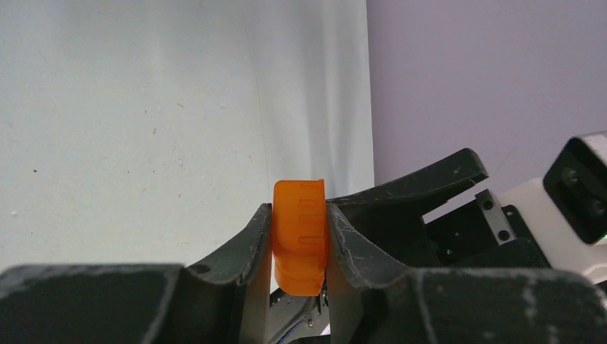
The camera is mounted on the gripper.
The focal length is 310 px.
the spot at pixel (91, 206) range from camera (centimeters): 22
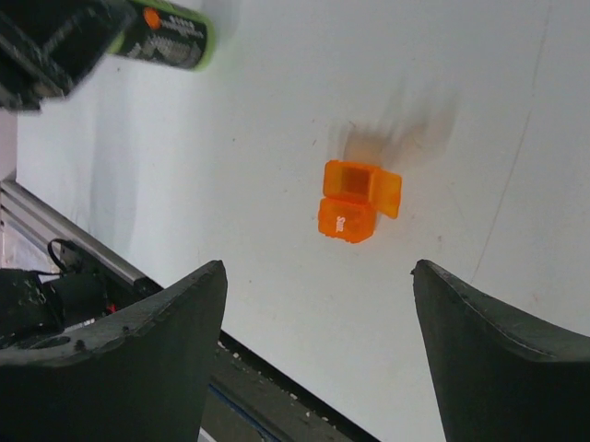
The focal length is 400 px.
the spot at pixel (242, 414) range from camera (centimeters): 42
